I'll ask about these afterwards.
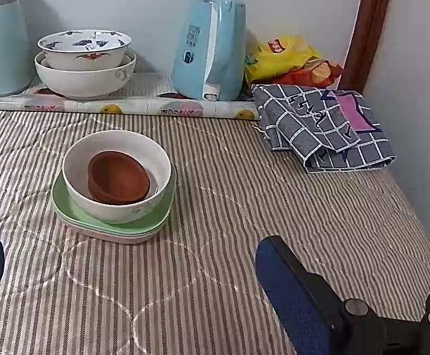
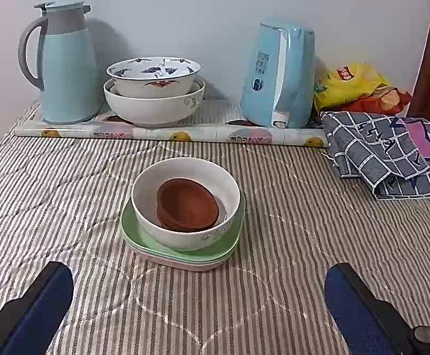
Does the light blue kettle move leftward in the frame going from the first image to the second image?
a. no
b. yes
a
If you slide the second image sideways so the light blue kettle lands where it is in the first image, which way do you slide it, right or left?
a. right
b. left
b
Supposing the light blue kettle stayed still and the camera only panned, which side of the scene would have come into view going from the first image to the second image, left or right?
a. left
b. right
a
